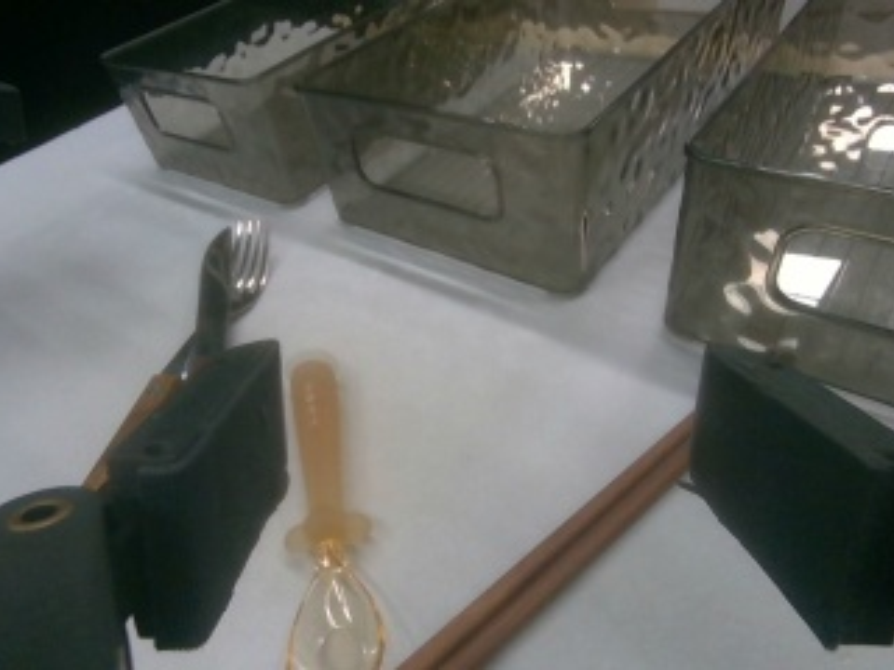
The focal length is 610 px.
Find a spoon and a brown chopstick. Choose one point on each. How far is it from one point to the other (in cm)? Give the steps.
Spoon: at (336, 635), depth ≈ 17.5 cm
Brown chopstick: at (476, 635), depth ≈ 17.0 cm
Gap across the image ≈ 4.0 cm
Depth gap = 17.5 − 17.0 = 0.5 cm
Total distance = √(gap across the image² + depth gap²) = √(4.0² + 0.5²) = 4.0 cm
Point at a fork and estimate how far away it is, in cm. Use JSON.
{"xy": [233, 274], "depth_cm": 30.7}
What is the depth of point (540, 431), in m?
0.217
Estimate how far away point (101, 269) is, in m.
0.344
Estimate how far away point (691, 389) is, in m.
0.220
